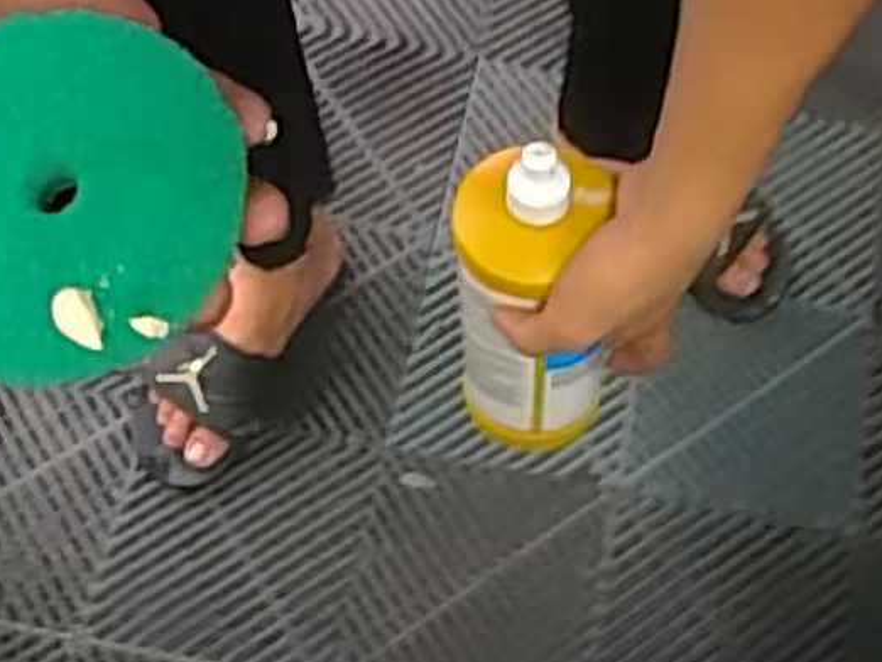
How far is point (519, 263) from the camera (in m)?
0.624
